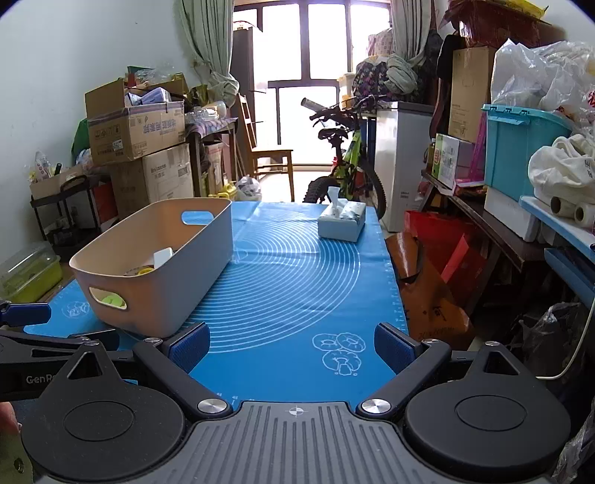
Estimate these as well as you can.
Which one is deeper in the image, point (176,201) or point (214,49)? point (214,49)
Seen from the camera, which is farther off, point (277,362) or point (355,227)? point (355,227)
How far are point (277,362) and point (92,160) from each other? Give it in cm. Roughly is fine. Leave out the unit. 140
Give me the depth of point (456,75). Give it in cm. Roughly is fine. Leave out the unit. 85
Need depth of point (92,160) from the camera. Give it in cm. Roughly is fine. Leave out the unit. 105
For this image, determine the depth of point (219,275). Give it in cm. Roughly is fine. Leave out the unit. 50
